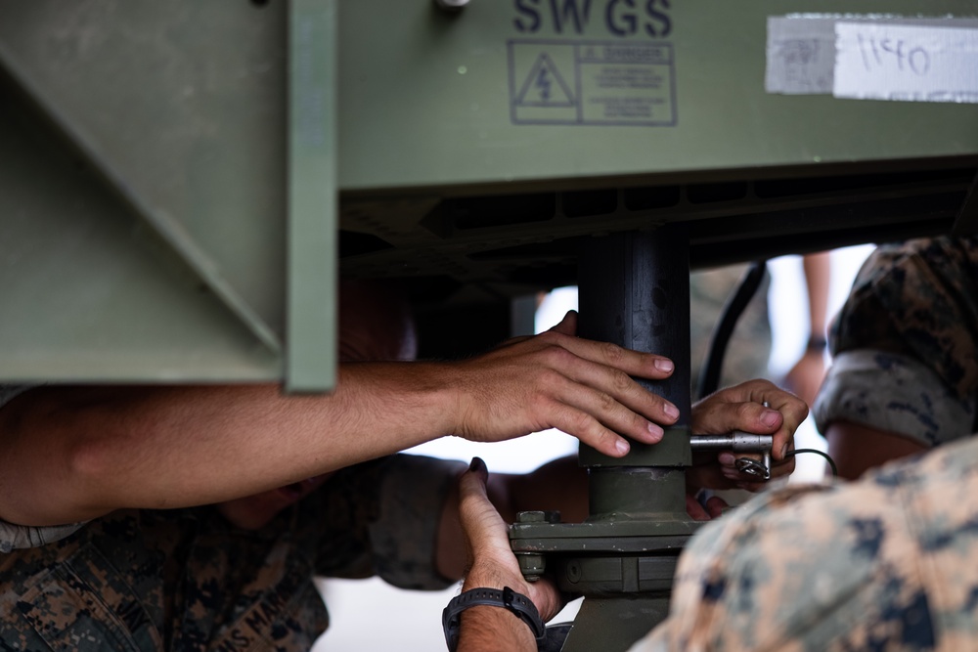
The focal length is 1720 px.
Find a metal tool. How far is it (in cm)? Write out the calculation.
Pixel: (739, 447)
Opposite edges: (690, 435), (770, 459)
Span in pixels = √((770 - 690)² + (459 - 435)²) = 84 px
Actual span ≈ 7.3 cm
Distance from the camera = focal length · actual span / span in pixels = 1720 · 7.3 / 84 = 149.5 cm
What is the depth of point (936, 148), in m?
1.325
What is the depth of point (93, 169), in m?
1.248
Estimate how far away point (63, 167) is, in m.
1.262
